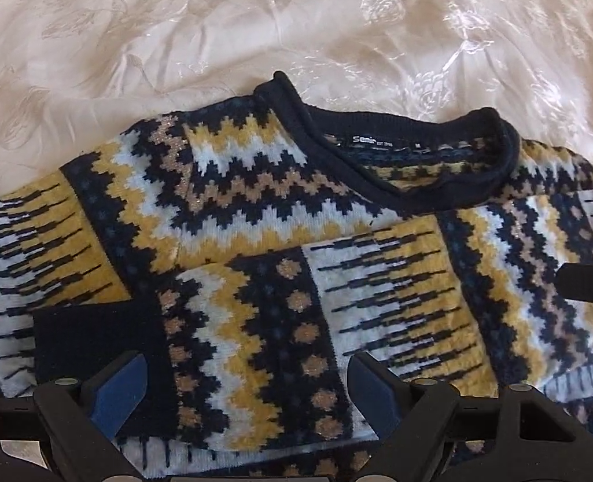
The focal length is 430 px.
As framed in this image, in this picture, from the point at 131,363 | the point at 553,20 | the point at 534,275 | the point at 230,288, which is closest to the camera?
the point at 131,363

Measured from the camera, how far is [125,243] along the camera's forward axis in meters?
0.223

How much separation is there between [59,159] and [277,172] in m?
0.147

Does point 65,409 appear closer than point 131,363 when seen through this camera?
Yes

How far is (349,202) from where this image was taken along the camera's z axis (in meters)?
0.258

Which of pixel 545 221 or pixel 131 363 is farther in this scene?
pixel 545 221

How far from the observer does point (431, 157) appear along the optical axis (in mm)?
294

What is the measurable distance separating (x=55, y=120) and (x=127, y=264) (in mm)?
132

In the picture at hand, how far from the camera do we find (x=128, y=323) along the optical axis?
20.0cm

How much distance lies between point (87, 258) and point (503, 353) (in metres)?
0.240

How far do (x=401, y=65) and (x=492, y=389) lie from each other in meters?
0.265

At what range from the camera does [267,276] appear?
226 mm

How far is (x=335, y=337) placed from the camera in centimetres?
21.7

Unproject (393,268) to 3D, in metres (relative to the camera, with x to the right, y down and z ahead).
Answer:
(0.056, 0.015, 0.241)

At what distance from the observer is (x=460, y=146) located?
30.3 cm

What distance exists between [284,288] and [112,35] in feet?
0.968

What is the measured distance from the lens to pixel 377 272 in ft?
0.783

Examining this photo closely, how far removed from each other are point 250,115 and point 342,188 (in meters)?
0.076

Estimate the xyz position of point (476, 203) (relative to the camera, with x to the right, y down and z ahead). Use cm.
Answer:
(12.6, -2.6, 28.2)

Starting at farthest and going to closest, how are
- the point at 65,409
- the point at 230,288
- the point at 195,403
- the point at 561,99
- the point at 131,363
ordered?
the point at 561,99 > the point at 230,288 > the point at 195,403 > the point at 131,363 > the point at 65,409

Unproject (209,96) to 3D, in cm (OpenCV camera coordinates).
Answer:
(-5.7, -9.9, 27.7)

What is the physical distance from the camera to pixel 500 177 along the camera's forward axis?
29.1 centimetres

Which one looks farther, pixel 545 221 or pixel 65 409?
pixel 545 221
